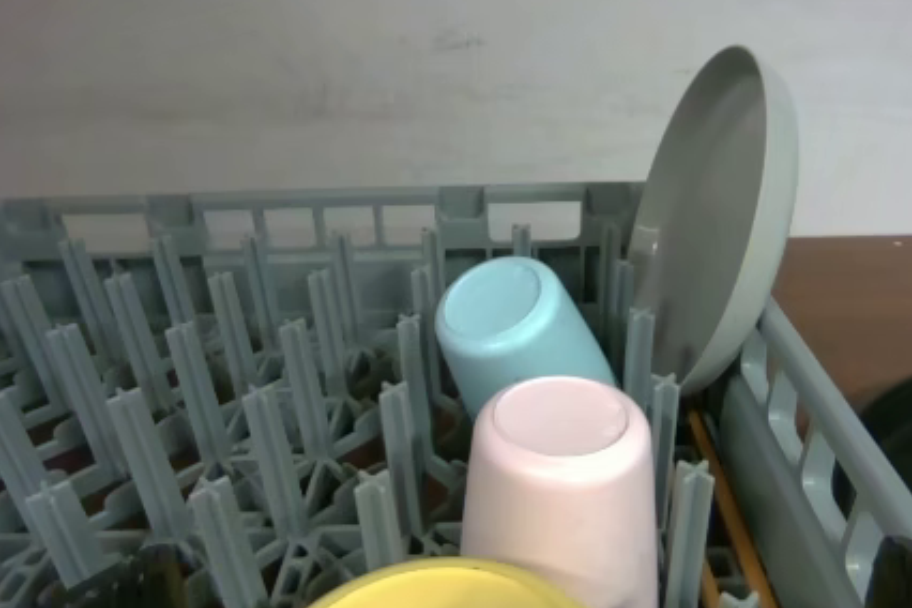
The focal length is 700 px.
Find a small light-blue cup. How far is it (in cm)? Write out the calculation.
Location: (514, 335)
Endpoints: (450, 363), (577, 312)
Apparent size = sqrt((577 - 450)**2 + (363 - 312)**2) = 137 px
True size ~ 5.8 cm
Distance = focal length * true size / apparent size = 700 * 5.8 / 137 = 29.6 cm
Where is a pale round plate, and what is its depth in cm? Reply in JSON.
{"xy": [709, 234], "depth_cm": 38.7}
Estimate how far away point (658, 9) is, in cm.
53.6
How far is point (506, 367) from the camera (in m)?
0.286
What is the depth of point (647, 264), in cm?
44.7
